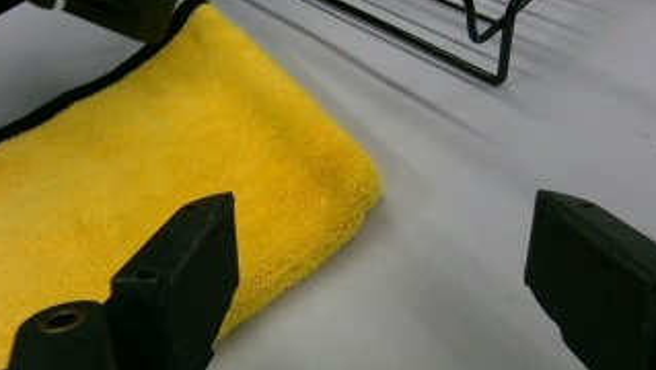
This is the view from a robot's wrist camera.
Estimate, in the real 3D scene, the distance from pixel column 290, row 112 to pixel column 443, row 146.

2.6 inches

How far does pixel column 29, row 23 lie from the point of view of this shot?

12.3 inches

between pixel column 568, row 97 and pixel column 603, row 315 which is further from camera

pixel column 568, row 97

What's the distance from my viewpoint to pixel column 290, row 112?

7.6 inches

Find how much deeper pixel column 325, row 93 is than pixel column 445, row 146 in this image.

1.3 inches

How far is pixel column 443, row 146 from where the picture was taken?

7.2 inches

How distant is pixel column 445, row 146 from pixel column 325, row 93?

2.6 inches

